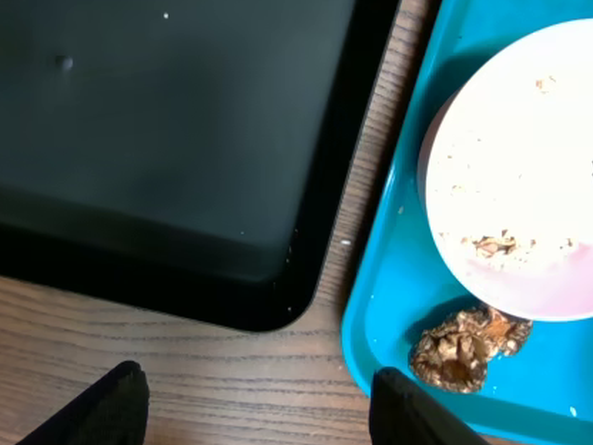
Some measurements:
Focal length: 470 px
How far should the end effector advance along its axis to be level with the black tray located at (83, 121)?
15 centimetres more.
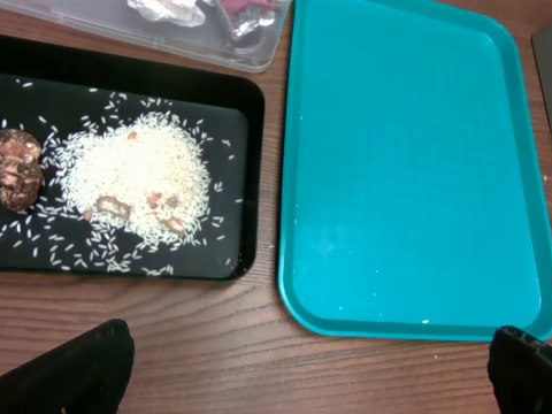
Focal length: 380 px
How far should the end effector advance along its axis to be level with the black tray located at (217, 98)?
29 centimetres more.
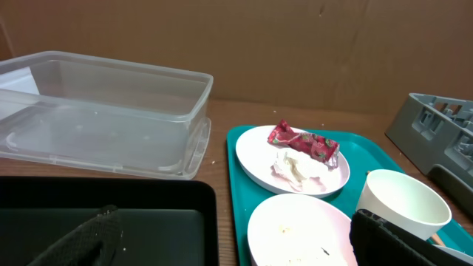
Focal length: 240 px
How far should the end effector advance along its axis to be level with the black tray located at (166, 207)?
15 centimetres more.
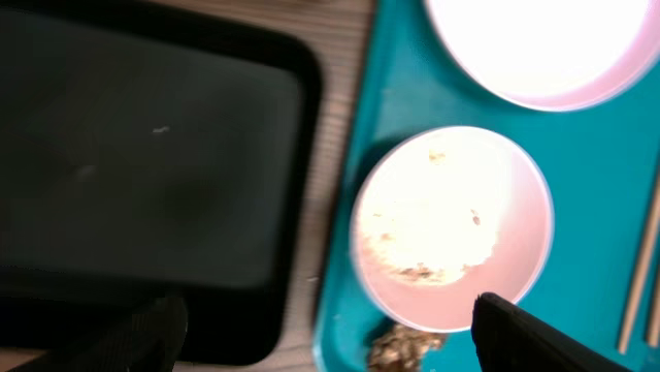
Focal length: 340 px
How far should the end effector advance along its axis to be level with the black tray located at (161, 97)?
13 centimetres more.
